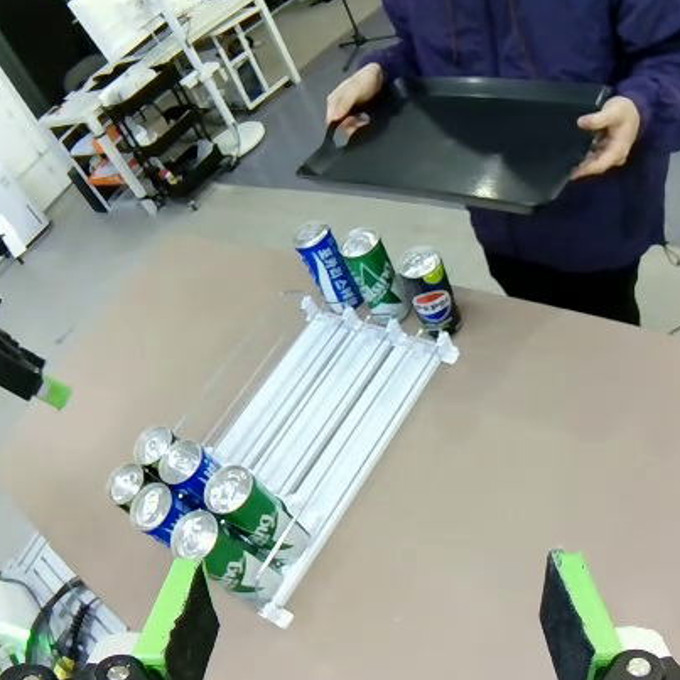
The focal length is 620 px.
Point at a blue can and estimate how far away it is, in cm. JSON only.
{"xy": [316, 245], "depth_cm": 75.9}
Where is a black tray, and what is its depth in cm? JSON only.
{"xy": [496, 144], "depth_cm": 64.1}
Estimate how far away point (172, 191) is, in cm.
284.4
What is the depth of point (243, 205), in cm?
274.5
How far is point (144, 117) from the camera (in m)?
2.736
